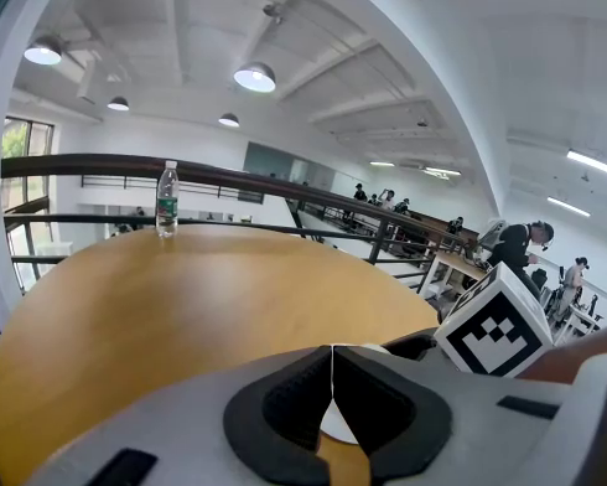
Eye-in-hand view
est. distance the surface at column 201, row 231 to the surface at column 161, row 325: 0.47 m.
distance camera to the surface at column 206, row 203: 5.76 m.
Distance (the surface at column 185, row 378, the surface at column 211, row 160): 6.65 m.
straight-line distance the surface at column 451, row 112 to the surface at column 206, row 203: 6.37 m.
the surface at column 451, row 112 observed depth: 1.31 m.
